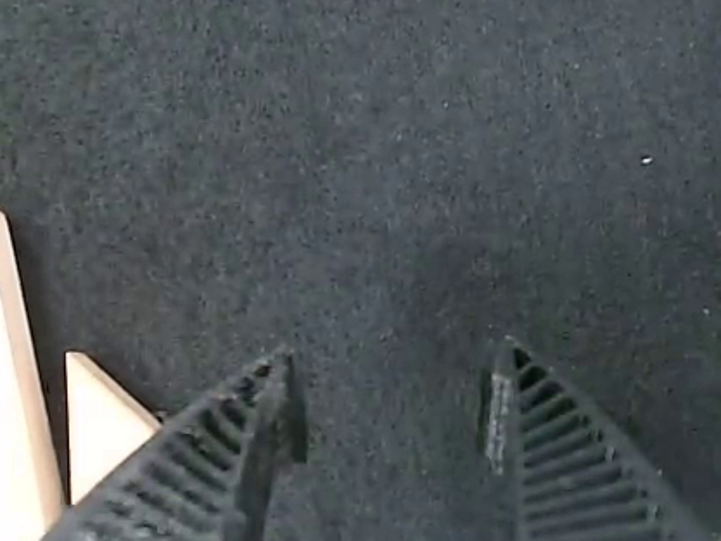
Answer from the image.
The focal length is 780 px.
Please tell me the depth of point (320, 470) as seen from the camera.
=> about 6.3 in
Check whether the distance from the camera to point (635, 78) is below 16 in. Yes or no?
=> yes
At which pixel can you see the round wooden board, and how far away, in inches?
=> not in view
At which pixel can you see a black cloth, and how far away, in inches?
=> (604, 76), 6.4 in
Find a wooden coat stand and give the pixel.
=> not in the image
